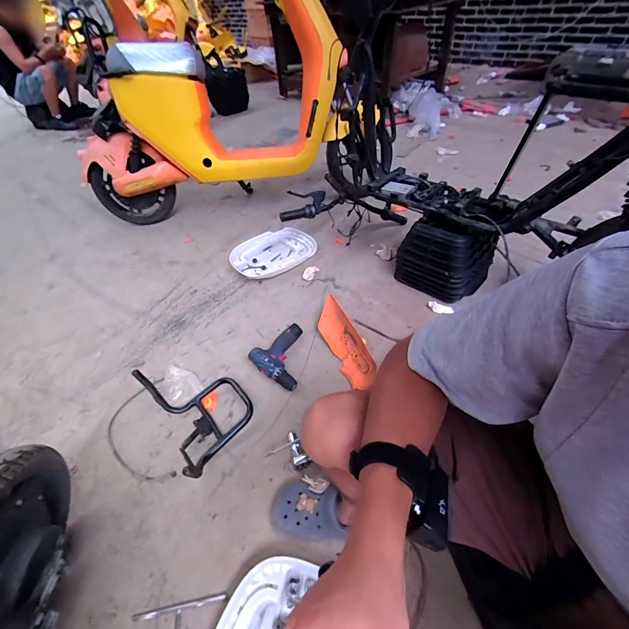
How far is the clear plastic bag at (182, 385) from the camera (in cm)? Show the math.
Edge pixels: (169, 366), (193, 398)
Physical span ≈ 11.9 cm
Apparent span = √((193 − 169)² + (398 − 366)²) = 40 px
Focal length ≈ 320 px
Depth = focal length × physical span ÷ apparent span = 320 × 11.9 ÷ 40 = 95.2 cm
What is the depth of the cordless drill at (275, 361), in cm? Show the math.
Edge pixels: (291, 324), (291, 391)
Physical span ≈ 20.8 cm
Apparent span = 391 − 324 = 67 px
Depth = focal length × physical span ÷ apparent span = 320 × 20.8 ÷ 67 = 99.3 cm
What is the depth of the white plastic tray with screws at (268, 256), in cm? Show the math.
Edge pixels: (234, 268), (311, 236)
Physical span ≈ 36.7 cm
Apparent span = √((311 − 234)² + (268 − 236)²) = 83 px
Depth = focal length × physical span ÷ apparent span = 320 × 36.7 ÷ 83 = 141.5 cm
